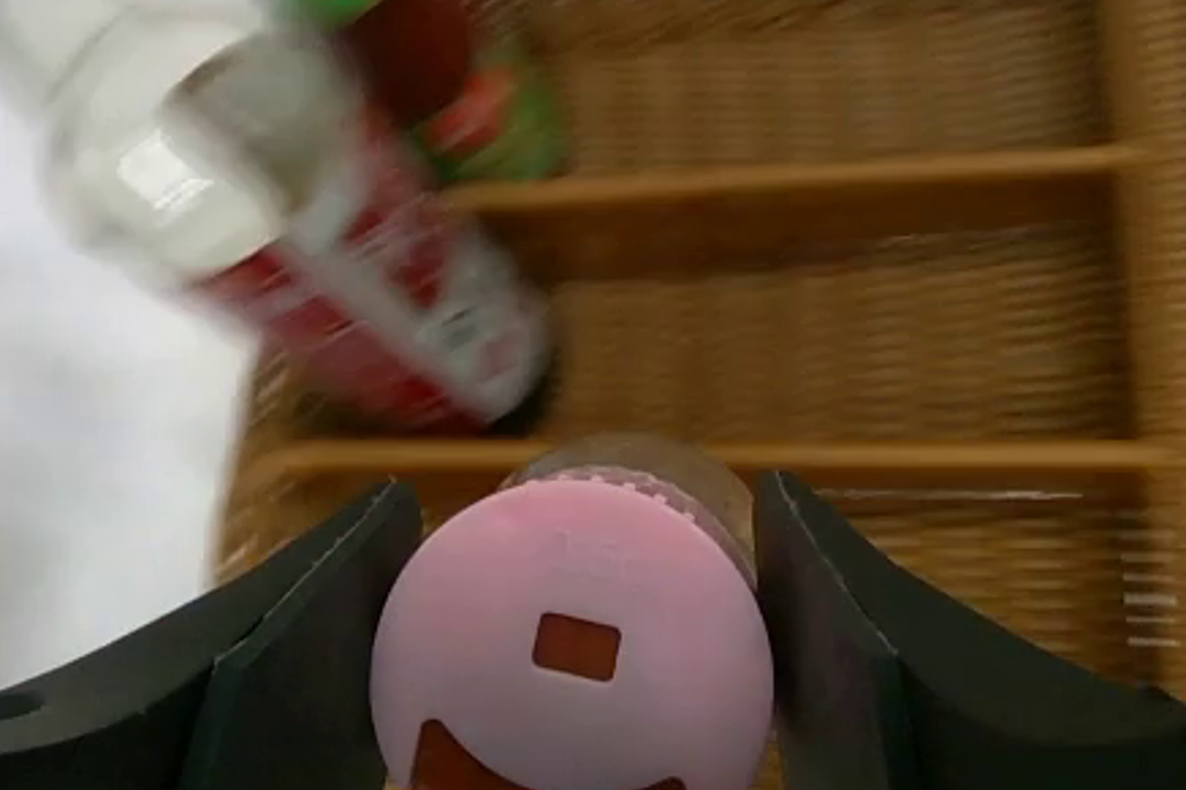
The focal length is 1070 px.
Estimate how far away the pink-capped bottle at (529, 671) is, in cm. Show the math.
Real span: about 4.2 cm
Edges: (374, 691), (767, 641)
Span in the image = sqrt((767 - 374)^2 + (691 - 641)^2) = 396 px
Depth = focal length * real span / span in the image = 1070 * 4.2 / 396 = 11.3 cm
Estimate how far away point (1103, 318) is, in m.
0.33
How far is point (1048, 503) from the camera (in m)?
0.31
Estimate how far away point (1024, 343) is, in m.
0.33
